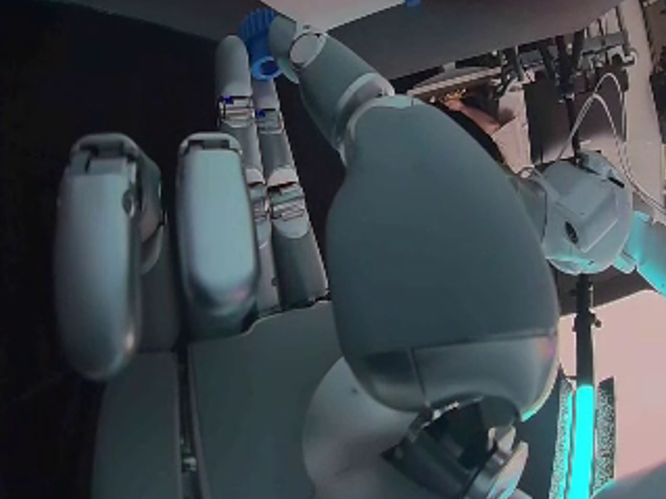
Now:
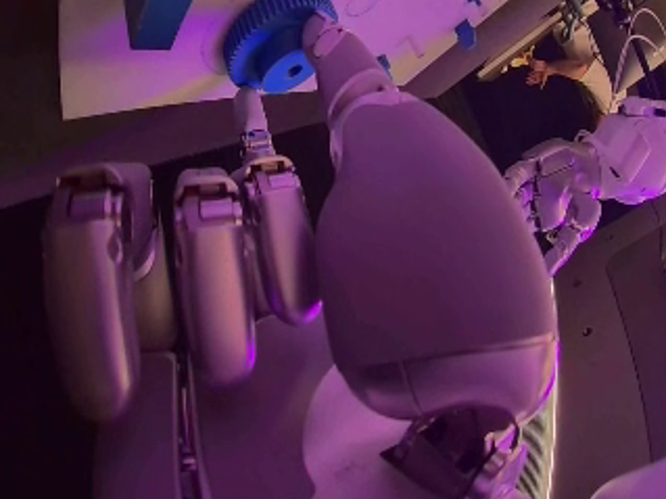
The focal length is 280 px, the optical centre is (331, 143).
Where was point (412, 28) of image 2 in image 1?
out of view
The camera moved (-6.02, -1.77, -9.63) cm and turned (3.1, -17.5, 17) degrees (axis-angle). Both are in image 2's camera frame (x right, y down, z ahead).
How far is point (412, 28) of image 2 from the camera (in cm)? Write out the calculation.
Match in image 1: out of view, so can't triangulate
Depth ~ 23.2 cm
